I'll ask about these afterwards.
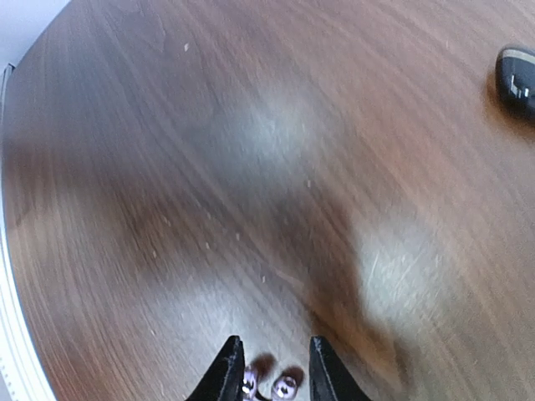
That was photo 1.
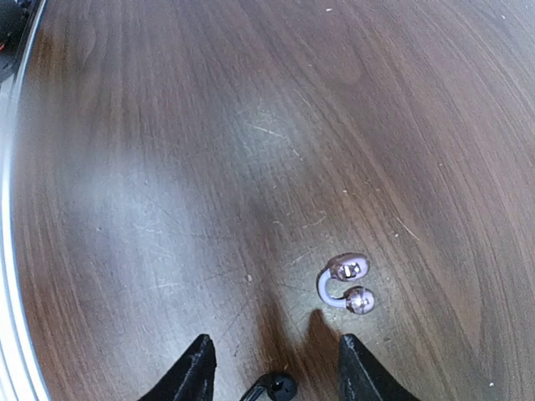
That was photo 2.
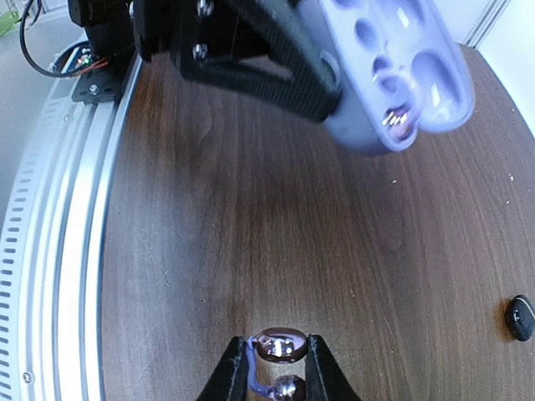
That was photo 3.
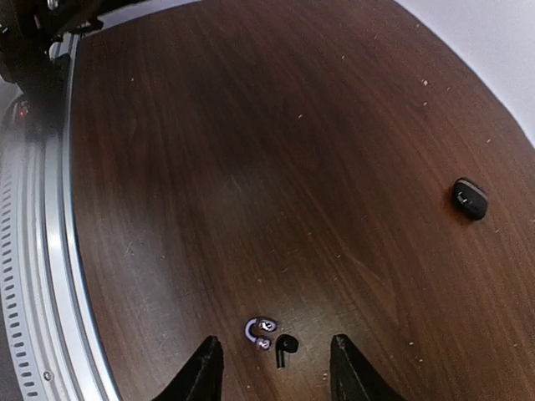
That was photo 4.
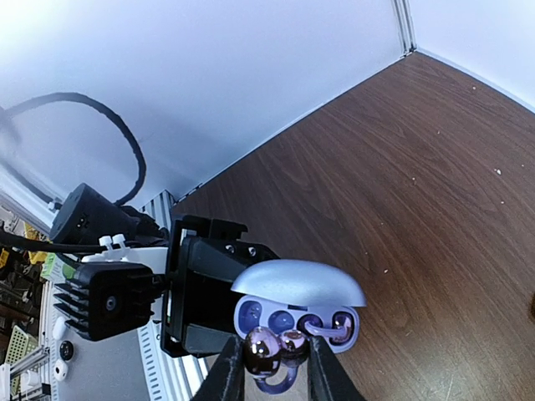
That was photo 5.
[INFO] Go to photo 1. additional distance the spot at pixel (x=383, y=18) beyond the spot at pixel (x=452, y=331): 4.1 cm
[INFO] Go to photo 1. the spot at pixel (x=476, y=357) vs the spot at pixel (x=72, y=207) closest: The spot at pixel (x=476, y=357)
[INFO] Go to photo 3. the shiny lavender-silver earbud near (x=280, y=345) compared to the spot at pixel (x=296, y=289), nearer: The shiny lavender-silver earbud near (x=280, y=345)
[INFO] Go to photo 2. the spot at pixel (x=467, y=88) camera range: 15.9 cm
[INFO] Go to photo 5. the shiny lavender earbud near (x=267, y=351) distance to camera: 8.5 cm
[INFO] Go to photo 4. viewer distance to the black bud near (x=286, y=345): 22.6 cm
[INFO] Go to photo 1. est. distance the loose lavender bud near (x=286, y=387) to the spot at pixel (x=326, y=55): 18.5 cm
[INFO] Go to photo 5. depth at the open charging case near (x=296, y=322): 12.6 cm
